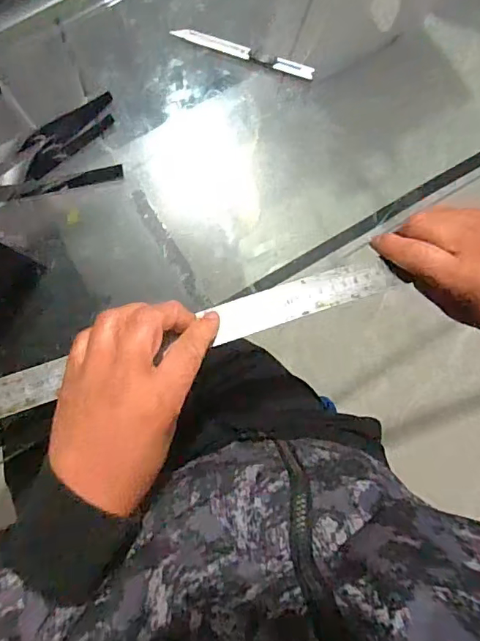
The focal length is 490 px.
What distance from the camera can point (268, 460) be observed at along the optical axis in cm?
38.9

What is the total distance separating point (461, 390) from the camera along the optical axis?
1.185 meters

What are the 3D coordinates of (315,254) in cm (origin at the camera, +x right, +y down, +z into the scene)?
(6.5, -6.0, 43.2)

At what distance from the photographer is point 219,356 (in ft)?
1.947

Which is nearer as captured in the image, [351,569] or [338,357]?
[351,569]

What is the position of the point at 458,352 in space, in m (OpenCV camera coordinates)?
(0.481, 0.062, 1.164)

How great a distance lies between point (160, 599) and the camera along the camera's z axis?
0.279 m

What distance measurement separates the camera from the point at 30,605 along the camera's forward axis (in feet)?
0.979

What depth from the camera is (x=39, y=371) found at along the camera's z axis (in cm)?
37.0

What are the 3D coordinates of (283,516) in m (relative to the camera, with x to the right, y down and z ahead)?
(0.026, 0.124, 0.340)

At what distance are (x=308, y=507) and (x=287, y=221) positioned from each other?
973 millimetres

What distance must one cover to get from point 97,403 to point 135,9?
0.384m

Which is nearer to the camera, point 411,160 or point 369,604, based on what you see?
point 369,604

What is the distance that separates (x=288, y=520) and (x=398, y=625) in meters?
0.104

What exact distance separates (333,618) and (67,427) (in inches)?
7.16

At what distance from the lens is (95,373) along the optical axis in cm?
32.3

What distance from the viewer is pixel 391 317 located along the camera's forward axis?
3.815 feet

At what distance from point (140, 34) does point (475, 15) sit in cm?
116.8

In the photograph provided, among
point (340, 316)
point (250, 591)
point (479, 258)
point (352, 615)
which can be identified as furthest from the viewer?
point (340, 316)

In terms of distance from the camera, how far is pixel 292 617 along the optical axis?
25.7 centimetres

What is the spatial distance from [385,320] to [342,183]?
1.185 ft

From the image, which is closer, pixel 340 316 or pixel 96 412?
pixel 96 412

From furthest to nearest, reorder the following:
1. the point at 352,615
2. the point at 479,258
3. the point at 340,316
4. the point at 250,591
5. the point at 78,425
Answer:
1. the point at 340,316
2. the point at 479,258
3. the point at 78,425
4. the point at 250,591
5. the point at 352,615
